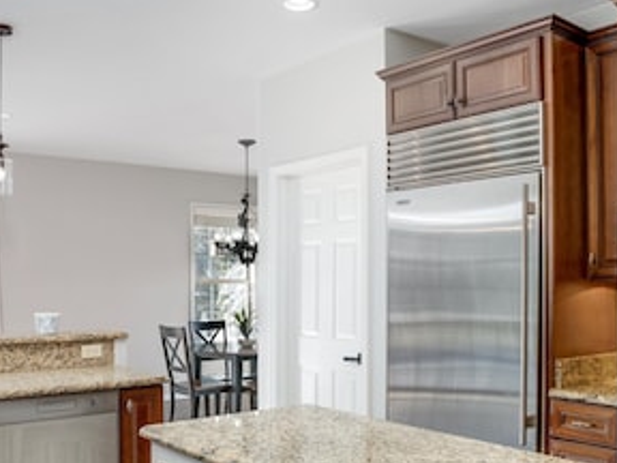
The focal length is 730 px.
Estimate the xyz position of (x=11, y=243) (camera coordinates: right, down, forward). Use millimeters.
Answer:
(-3004, 124, 7248)

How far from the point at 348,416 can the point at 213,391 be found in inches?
167

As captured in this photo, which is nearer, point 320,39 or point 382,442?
point 382,442

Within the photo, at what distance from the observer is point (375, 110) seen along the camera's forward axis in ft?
12.9

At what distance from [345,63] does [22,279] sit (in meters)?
4.64

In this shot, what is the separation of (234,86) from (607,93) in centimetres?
248

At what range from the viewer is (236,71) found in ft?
15.2

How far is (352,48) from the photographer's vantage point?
4102 mm

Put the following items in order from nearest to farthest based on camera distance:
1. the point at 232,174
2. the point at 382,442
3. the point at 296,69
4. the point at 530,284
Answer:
1. the point at 382,442
2. the point at 530,284
3. the point at 296,69
4. the point at 232,174

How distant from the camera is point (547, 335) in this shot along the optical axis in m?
3.07

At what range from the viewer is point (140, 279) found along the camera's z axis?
8120 millimetres

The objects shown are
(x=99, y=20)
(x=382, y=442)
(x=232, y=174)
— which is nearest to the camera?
(x=382, y=442)

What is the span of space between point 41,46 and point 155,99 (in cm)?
128

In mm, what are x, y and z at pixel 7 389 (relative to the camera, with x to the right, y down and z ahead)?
(-1293, 674, 3006)

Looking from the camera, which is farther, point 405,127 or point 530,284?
point 405,127

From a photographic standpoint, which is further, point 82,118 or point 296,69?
point 82,118

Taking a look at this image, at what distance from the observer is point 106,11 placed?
360 centimetres

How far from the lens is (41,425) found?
305 cm

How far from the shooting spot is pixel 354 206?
13.4 ft

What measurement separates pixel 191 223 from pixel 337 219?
467cm

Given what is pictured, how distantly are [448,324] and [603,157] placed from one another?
0.98 m

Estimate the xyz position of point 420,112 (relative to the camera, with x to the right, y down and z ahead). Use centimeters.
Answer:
(54, -57, 368)

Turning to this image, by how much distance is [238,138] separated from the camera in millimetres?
6744
